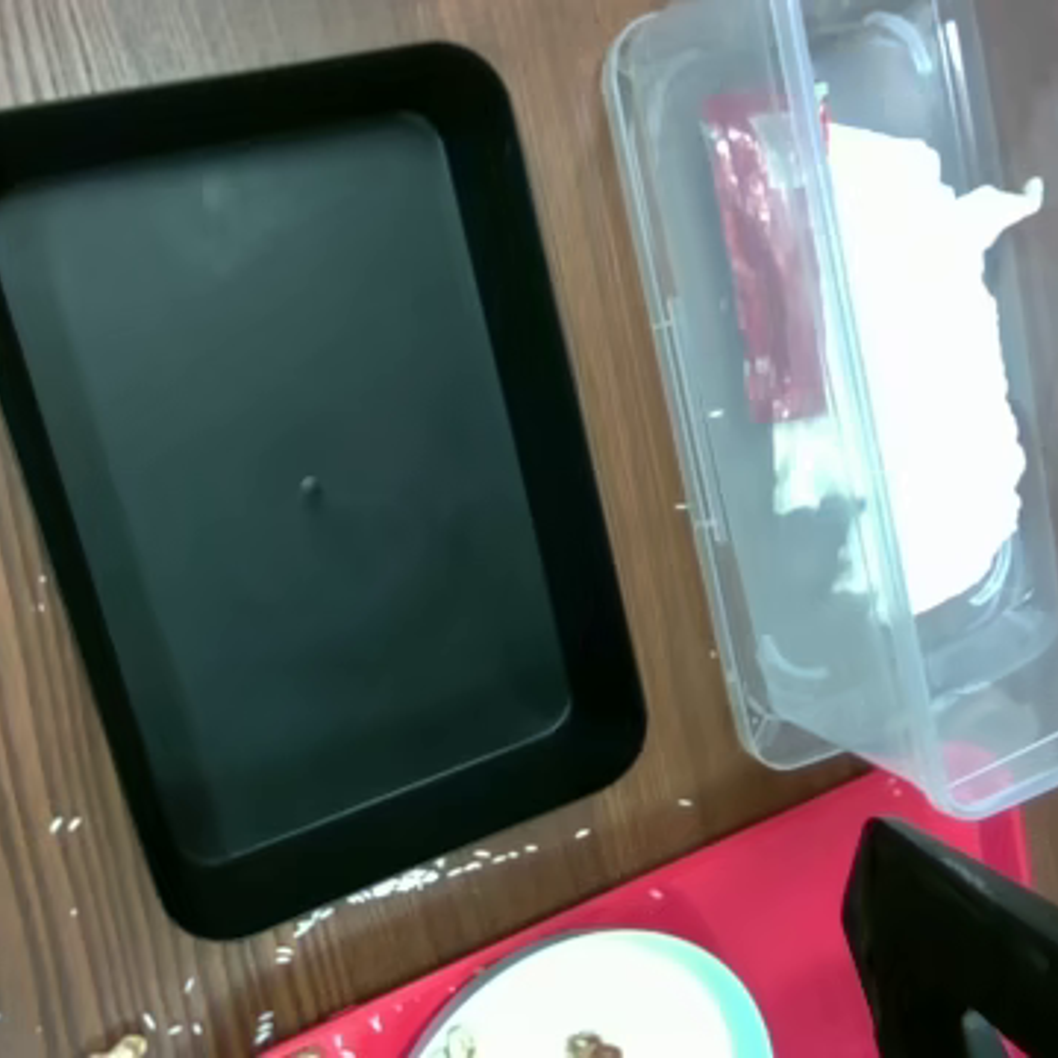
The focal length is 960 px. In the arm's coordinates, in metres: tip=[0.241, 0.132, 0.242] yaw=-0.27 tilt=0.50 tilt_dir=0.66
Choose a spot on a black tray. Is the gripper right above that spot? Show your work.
Black tray: pixel (245, 239)
Where the gripper would land: (163, 582)
Gap right in the image ≈ 0.029 m
Gap up in the image ≈ 0.122 m
Image right, in the arm's axes = (cos(yaw), sin(yaw)) = (cos(-0.27), sin(-0.27)) = (0.964, -0.267)
Image up, in the arm's axes = (-sin(yaw), cos(yaw)) = (0.267, 0.964)
Move = gap right × image right + gap up × image up = 0.029 × (0.964, -0.267) + 0.122 × (0.267, 0.964) = (0.061, 0.110) m
New position = tip + move = (0.241, 0.132) + (0.061, 0.110) = (0.302, 0.242) m
Length of the move = √(0.061² + 0.110²) = 0.126 m
Lined up (within 0.02 m)? 0.126 ≥ 0.02, so no
